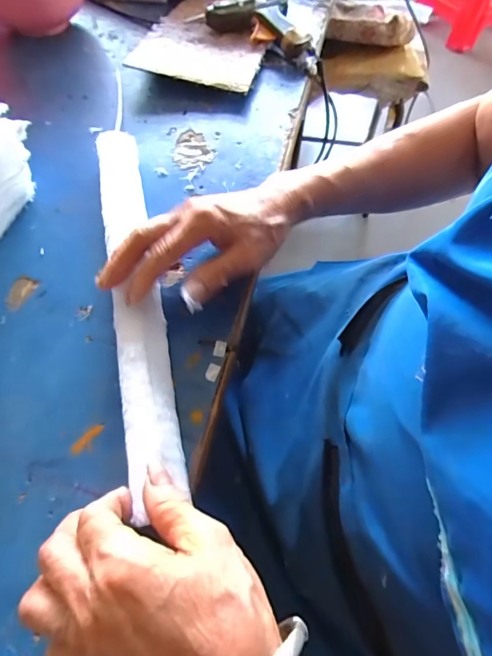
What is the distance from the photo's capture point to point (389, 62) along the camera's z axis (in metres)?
0.814

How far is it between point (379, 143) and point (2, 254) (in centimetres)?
33.3

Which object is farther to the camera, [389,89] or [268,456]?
[389,89]

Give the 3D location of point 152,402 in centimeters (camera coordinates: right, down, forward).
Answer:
(-5.9, 4.5, 25.2)

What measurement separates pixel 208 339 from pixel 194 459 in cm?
8.4

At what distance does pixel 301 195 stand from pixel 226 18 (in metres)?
0.347

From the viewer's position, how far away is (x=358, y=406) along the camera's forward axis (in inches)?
10.39

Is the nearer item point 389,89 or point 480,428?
point 480,428

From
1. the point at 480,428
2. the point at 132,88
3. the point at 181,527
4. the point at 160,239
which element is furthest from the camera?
the point at 132,88

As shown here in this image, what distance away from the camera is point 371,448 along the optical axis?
238 mm

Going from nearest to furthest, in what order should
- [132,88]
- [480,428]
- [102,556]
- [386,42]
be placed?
[480,428] → [102,556] → [132,88] → [386,42]

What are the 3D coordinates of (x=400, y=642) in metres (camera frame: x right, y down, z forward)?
(0.087, 0.175, 0.236)

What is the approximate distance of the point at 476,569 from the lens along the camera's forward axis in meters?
0.144

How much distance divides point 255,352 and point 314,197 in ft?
0.690

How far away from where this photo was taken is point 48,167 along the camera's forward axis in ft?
1.222

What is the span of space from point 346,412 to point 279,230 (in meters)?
0.137

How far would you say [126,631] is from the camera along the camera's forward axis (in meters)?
0.163

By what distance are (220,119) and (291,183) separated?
170 millimetres

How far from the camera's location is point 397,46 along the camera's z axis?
2.658 ft

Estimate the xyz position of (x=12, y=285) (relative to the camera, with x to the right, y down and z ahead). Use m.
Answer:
(-0.187, -0.035, 0.312)

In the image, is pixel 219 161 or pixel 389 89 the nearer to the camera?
pixel 219 161

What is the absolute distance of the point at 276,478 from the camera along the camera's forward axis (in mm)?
344

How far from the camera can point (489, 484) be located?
0.466ft
